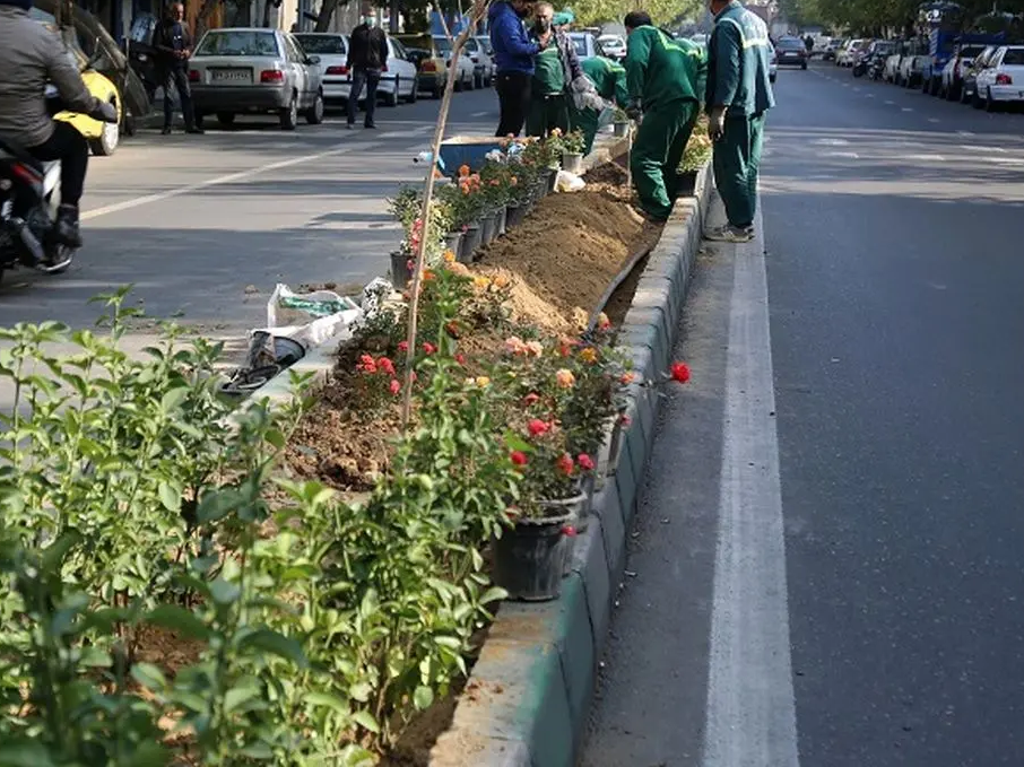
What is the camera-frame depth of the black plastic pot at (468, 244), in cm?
1203.1
